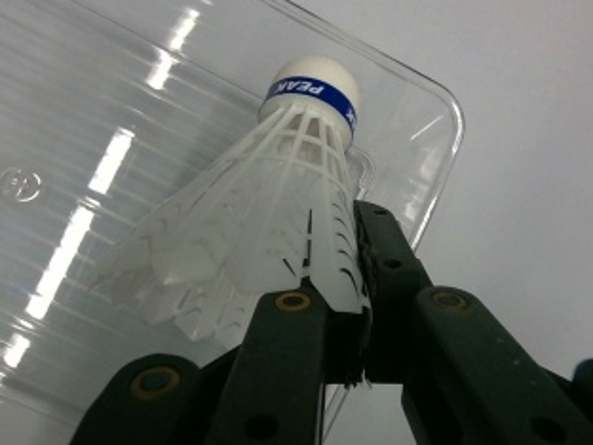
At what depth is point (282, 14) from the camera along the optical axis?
181 mm

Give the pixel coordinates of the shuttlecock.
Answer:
(286, 223)

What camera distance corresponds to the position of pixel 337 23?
18.4 centimetres

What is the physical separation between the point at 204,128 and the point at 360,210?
0.292ft

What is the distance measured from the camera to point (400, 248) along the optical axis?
9.2 cm

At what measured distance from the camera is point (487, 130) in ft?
0.625

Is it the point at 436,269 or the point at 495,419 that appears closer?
the point at 495,419

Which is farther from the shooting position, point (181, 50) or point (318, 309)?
point (181, 50)

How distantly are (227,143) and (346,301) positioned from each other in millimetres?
114

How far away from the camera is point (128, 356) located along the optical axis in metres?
0.170

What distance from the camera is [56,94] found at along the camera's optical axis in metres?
0.169

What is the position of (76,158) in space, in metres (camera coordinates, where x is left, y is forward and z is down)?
(0.089, 0.170, -0.026)

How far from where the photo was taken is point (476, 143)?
190mm

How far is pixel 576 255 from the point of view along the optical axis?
0.195 metres

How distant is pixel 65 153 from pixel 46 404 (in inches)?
3.97

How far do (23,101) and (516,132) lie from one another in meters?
0.215

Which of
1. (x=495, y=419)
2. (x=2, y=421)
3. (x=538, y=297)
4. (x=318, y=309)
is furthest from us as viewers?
(x=538, y=297)

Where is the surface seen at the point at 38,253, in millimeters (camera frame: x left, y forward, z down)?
(103, 167, 13)
